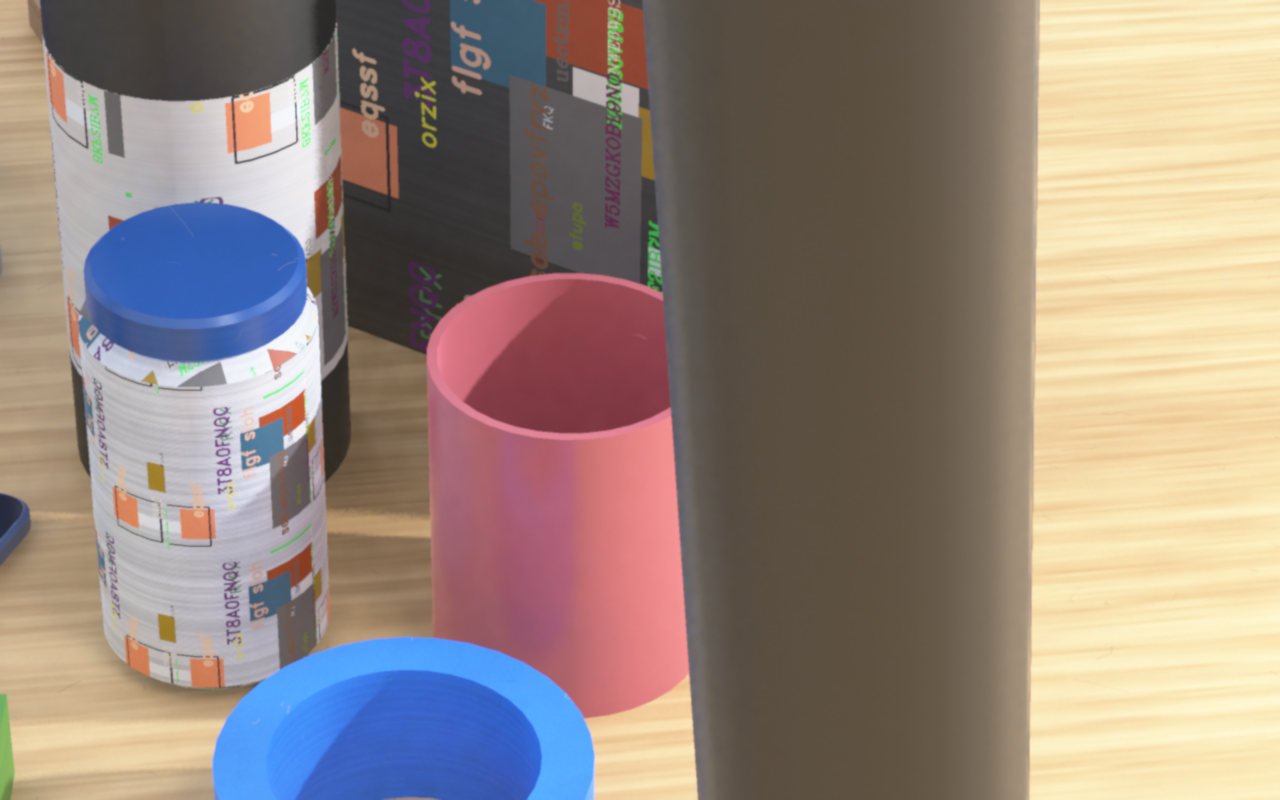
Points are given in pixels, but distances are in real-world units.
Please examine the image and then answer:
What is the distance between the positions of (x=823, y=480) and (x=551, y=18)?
23.68 inches

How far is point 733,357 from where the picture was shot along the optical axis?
66.8 centimetres

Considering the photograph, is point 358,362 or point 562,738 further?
point 358,362

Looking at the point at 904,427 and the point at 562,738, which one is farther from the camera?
the point at 562,738

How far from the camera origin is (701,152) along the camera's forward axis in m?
0.643

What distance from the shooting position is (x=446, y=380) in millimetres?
1214

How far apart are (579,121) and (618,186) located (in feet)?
0.078

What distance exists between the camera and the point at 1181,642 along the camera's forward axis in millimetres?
1253

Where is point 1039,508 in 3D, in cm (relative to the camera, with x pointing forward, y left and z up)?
(130.6, -12.7, -3.4)

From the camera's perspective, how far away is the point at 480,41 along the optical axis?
128.3cm

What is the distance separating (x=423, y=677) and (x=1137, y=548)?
0.829 feet

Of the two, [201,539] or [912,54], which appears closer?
[912,54]

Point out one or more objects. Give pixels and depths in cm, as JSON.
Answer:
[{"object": "jar", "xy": [205, 444], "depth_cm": 116.8}]

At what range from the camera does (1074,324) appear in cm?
138.8

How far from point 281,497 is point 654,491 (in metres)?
0.108

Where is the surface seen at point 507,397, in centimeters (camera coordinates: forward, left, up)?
(124.4, 4.0, 0.1)

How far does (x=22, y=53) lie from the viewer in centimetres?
152.0

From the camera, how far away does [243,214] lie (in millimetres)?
1191
